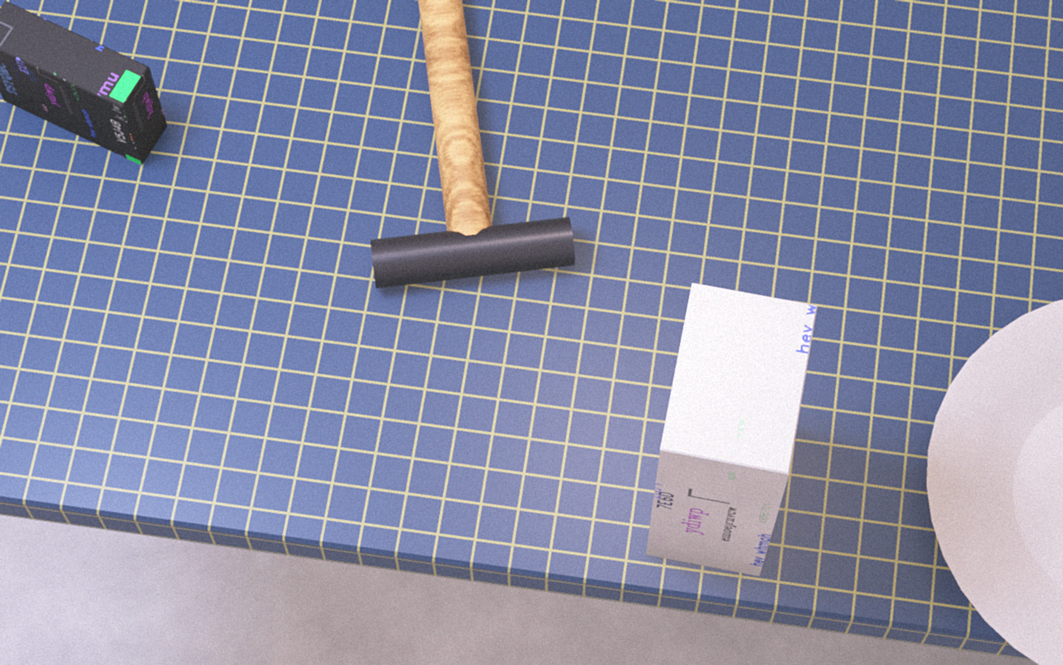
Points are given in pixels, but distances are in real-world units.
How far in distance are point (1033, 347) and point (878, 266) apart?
3.84 inches

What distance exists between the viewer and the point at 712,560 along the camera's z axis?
1.208 meters

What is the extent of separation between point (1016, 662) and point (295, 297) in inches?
33.98

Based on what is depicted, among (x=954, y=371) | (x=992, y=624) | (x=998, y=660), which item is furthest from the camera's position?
(x=998, y=660)

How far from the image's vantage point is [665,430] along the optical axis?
1079 mm

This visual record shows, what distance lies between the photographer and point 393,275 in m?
1.264

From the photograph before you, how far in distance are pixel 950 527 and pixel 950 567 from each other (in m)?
0.023

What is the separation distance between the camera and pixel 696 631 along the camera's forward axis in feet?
6.269

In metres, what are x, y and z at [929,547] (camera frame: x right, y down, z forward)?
(0.210, 0.113, 1.223)

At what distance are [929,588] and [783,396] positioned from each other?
0.188 meters

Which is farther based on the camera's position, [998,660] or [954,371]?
[998,660]

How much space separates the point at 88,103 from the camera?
126.9 cm

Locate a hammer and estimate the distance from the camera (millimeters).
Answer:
[463,182], 1280 millimeters

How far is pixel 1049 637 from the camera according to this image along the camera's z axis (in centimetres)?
118.7

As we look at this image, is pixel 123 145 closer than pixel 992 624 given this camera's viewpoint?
No

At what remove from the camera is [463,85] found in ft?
4.286

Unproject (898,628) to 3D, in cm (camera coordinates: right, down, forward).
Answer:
(19.2, 15.4, 121.1)

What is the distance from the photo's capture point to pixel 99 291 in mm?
1283
